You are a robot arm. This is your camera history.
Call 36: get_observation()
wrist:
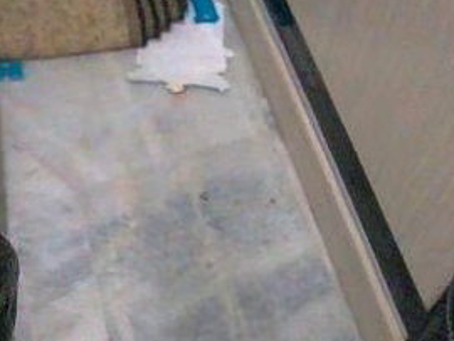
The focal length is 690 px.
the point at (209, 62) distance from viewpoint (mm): 1126
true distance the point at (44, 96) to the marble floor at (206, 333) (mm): 455
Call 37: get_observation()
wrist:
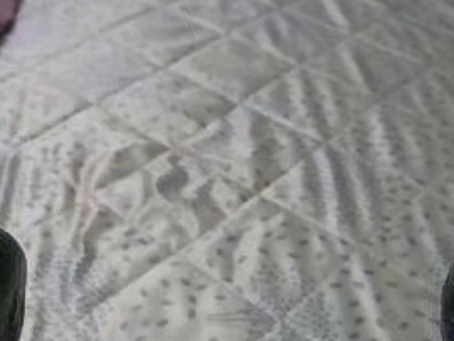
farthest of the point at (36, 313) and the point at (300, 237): point at (300, 237)
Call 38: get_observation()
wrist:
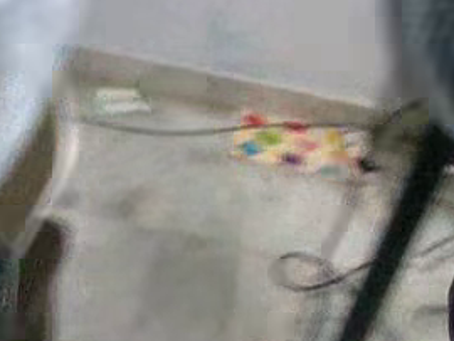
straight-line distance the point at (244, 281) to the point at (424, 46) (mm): 704
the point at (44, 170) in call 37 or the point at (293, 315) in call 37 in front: point at (293, 315) in call 37
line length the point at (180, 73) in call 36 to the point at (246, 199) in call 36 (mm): 259
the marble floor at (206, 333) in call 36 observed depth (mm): 822
